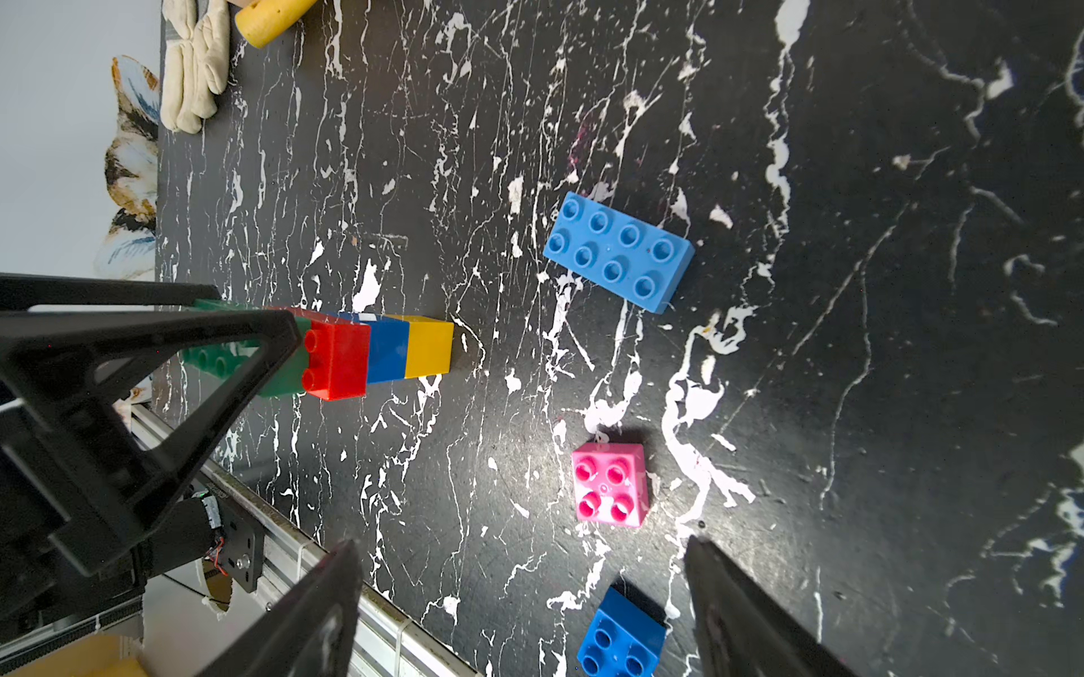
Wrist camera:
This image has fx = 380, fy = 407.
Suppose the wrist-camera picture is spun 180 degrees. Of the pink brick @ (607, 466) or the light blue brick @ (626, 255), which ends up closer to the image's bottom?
The light blue brick
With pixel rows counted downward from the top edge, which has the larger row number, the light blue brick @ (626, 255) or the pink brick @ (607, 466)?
The pink brick
